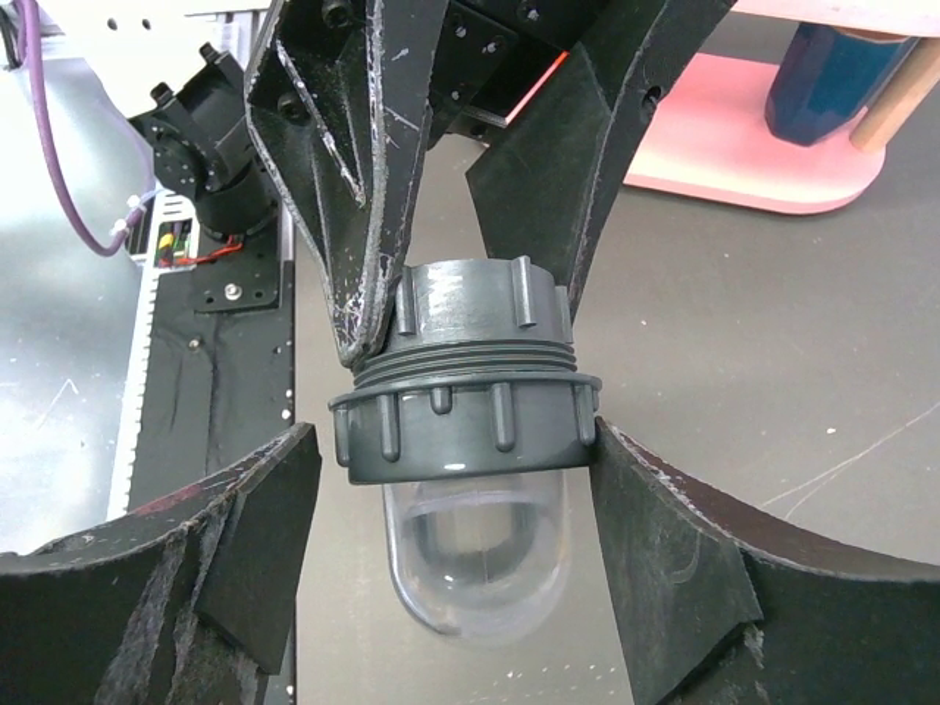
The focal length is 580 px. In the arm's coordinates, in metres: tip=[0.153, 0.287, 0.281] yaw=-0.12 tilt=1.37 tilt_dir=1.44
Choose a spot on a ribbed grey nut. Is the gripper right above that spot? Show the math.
Ribbed grey nut: at (475, 389)
Where the gripper would land: (455, 435)
Gap right in the image ≈ 0.003 m
Gap up in the image ≈ -0.002 m
Image right, in the arm's axes = (cos(yaw), sin(yaw)) = (cos(-0.12), sin(-0.12)) = (0.993, -0.120)
Image up, in the arm's axes = (-sin(yaw), cos(yaw)) = (0.120, 0.993)
Move = gap right × image right + gap up × image up = 0.003 × (0.993, -0.120) + (-0.002) × (0.120, 0.993) = (0.003, -0.002) m
New position = tip + move = (0.153, 0.287) + (0.003, -0.002) = (0.156, 0.285) m
Length of the move = √(0.003² + (-0.002)²) = 0.004 m
Lined up (within 0.02 m)? 0.004 < 0.02, so yes
